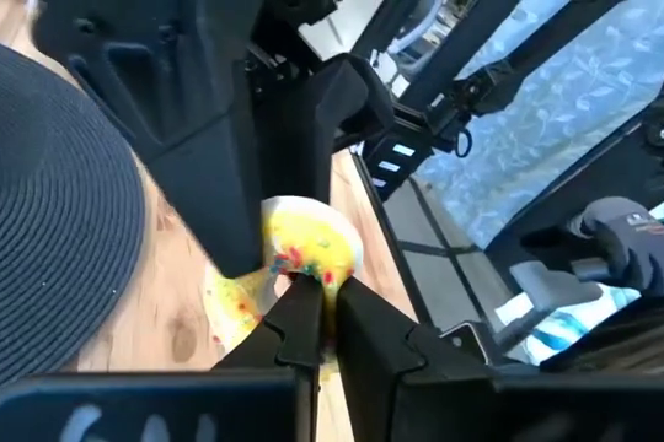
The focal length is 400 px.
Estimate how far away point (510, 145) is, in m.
2.44
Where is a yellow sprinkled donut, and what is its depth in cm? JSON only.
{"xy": [311, 237], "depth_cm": 10.2}
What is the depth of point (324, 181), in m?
0.13
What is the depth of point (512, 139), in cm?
243.8
